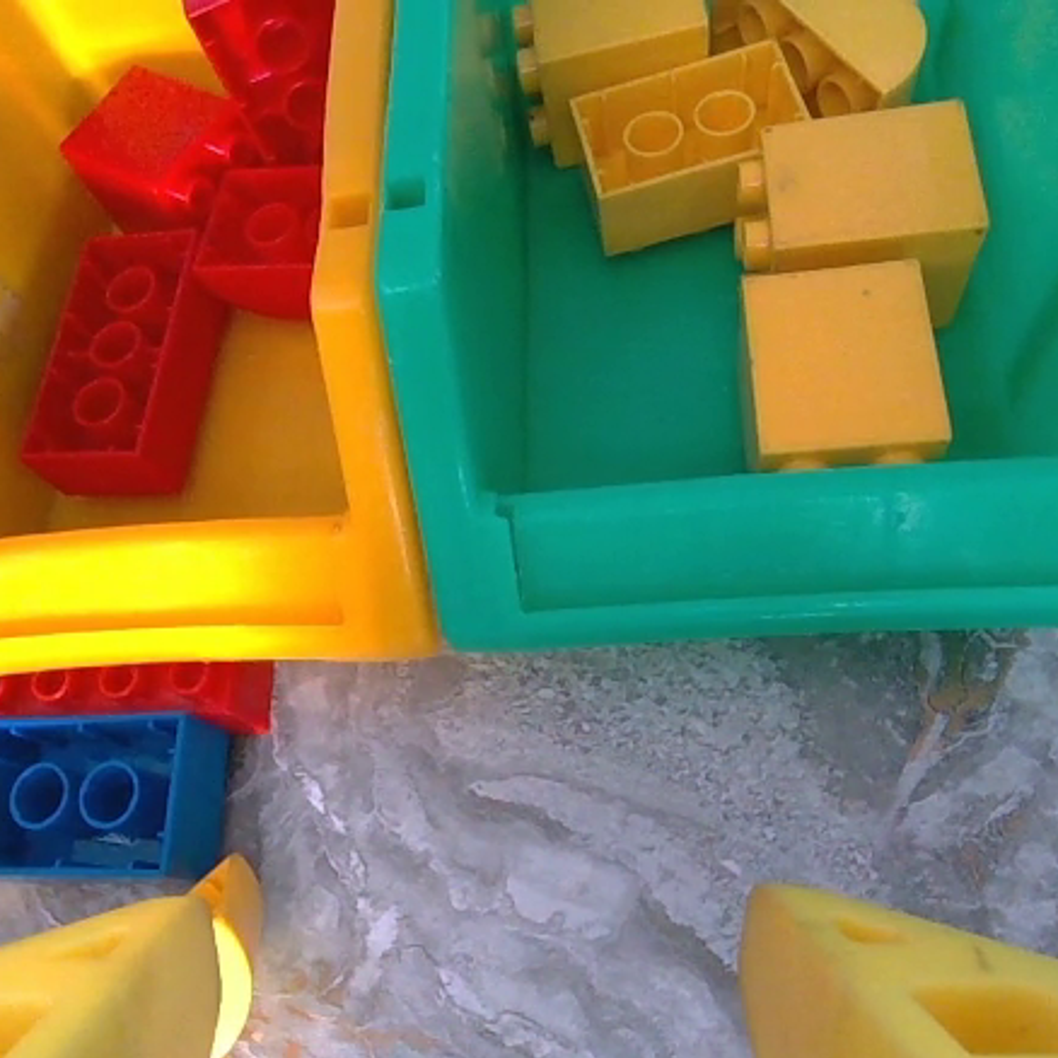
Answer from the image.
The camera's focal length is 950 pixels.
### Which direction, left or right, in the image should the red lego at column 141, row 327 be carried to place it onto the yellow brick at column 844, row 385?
Right

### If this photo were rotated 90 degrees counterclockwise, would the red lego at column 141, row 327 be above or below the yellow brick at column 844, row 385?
Below

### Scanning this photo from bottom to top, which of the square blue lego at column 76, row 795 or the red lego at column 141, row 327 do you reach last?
The red lego

